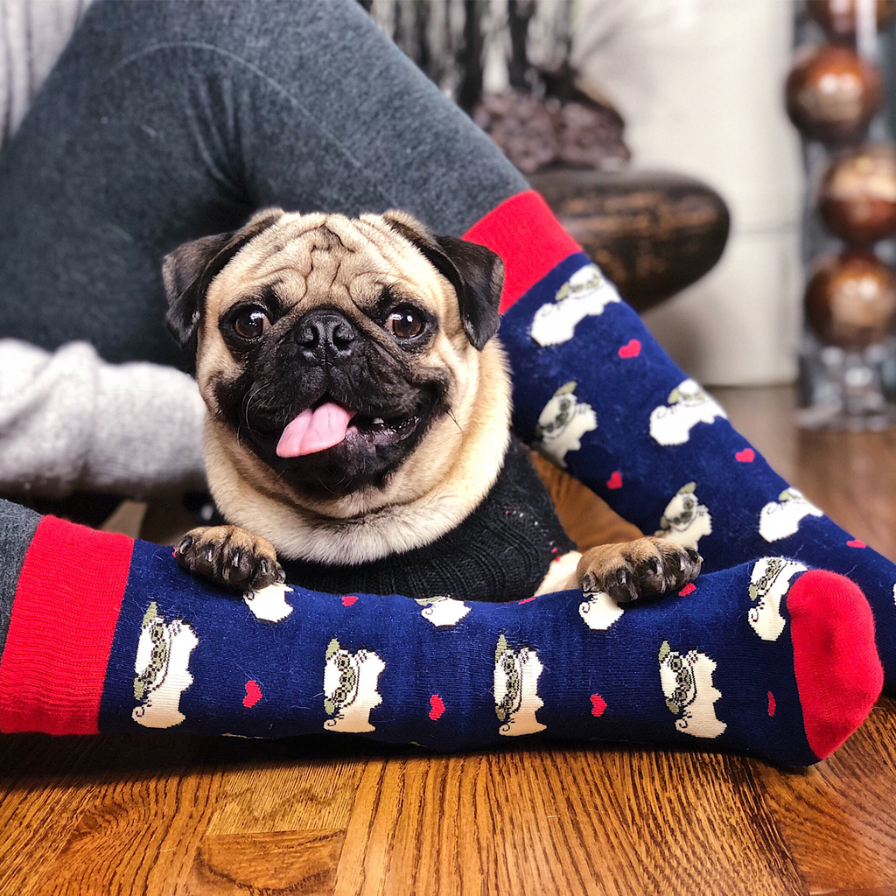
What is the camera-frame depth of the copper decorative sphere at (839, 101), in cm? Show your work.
Edge pixels: (834, 44), (834, 145)
Physical size across the view ≈ 23.3 cm
Size in the image = 145 - 44 = 101 px
Focal length ≈ 990 px
Depth = focal length * physical size / size in the image = 990 * 23.3 / 101 = 228.4 cm
